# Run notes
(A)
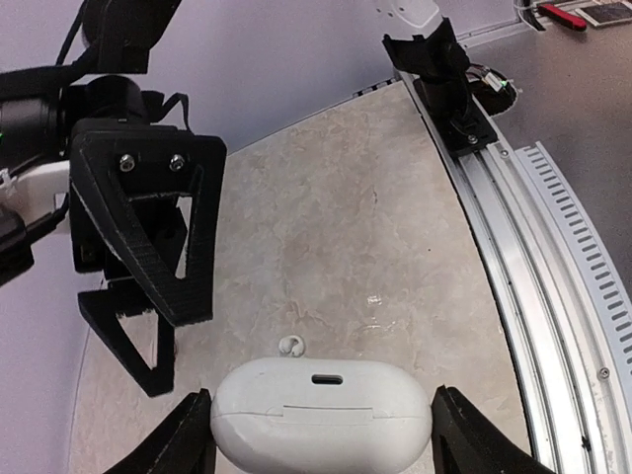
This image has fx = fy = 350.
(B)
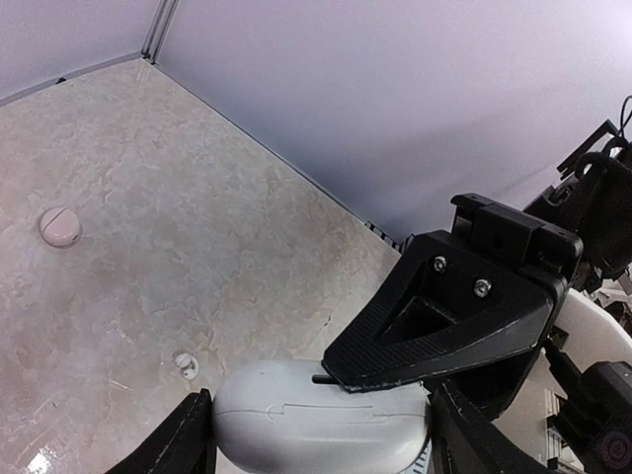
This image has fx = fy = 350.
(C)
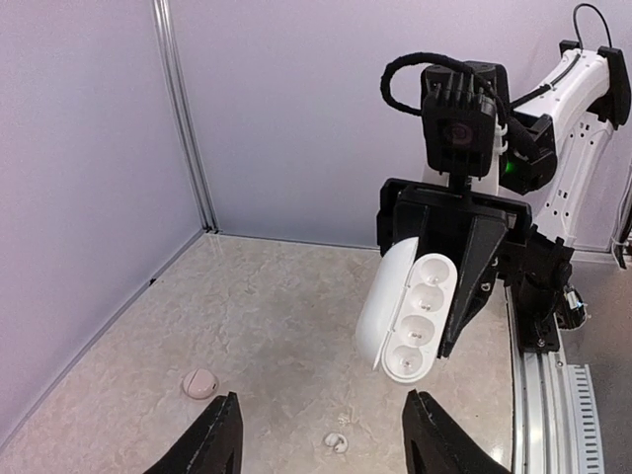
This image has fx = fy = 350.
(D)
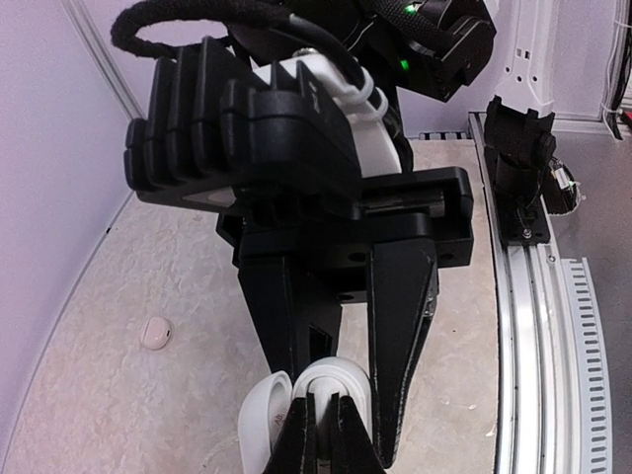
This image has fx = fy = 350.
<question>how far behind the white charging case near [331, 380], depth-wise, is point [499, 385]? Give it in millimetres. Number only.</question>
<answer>204</answer>
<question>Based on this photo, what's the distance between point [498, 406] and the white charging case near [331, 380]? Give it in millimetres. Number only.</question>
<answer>290</answer>
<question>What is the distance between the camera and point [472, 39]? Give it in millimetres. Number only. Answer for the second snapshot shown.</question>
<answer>482</answer>
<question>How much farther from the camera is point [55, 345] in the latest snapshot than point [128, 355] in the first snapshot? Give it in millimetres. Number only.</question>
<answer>332</answer>
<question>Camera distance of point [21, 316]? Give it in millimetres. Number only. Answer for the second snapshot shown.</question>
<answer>257</answer>
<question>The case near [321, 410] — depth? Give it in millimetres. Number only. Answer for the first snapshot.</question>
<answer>84</answer>
